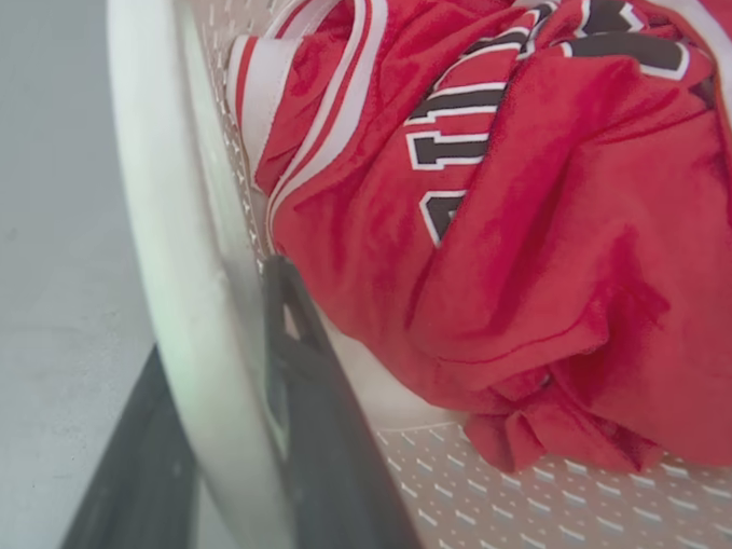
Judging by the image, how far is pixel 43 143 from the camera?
0.229 m

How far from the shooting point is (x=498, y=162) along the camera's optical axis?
0.679ft

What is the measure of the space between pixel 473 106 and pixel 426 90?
0.069ft

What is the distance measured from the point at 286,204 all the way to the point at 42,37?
0.154 m

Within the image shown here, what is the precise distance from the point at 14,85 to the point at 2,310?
112mm

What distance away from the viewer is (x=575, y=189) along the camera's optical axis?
0.686 feet

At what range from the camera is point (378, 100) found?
219 mm

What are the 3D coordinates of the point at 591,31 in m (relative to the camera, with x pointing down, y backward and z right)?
(-0.094, -0.217, 0.086)

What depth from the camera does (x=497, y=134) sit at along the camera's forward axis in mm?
209

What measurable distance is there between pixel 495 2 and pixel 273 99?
105mm

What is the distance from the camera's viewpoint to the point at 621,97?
21.6 centimetres

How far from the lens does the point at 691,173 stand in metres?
0.222

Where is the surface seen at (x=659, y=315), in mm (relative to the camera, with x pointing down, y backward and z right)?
(14, -205, 100)

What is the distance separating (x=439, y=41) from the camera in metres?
0.222

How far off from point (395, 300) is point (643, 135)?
0.111 metres

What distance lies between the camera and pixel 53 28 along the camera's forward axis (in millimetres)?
228

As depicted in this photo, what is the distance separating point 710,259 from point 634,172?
43 millimetres

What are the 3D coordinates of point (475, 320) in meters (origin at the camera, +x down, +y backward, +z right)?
(0.016, -0.205, 0.039)
